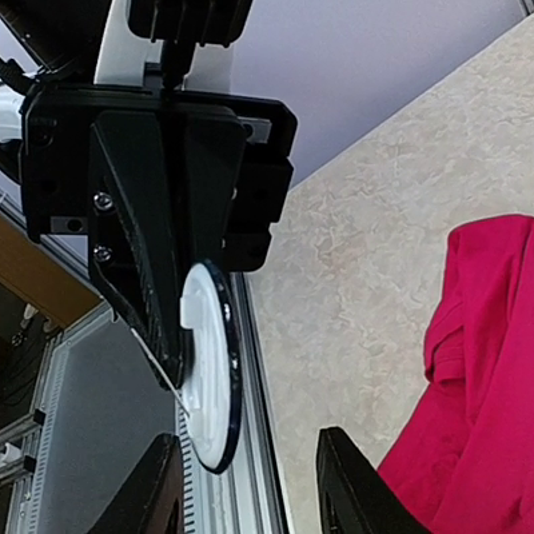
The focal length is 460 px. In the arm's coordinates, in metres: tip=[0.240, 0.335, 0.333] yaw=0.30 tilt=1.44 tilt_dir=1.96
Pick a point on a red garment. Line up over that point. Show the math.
Red garment: pixel (519, 441)
Going straight down, the gripper lands at: (245, 448)
Gap right in the picture: about 0.063 m
Gap up in the picture: about 0.067 m
Picture right, in the arm's axes = (cos(yaw), sin(yaw)) = (cos(0.30), sin(0.30)) = (0.955, 0.296)
Picture up, in the arm's axes = (-sin(yaw), cos(yaw)) = (-0.296, 0.955)
Move = gap right * picture right + gap up * picture up = 0.063 * (0.955, 0.296) + 0.067 * (-0.296, 0.955) = (0.040, 0.083) m
New position = tip + move = (0.240, 0.335) + (0.040, 0.083) = (0.280, 0.418) m
Distance to move = sqrt(0.040^2 + 0.083^2) = 0.092 m
Lined up already (within 0.02 m)? 0.092 >= 0.02, so no
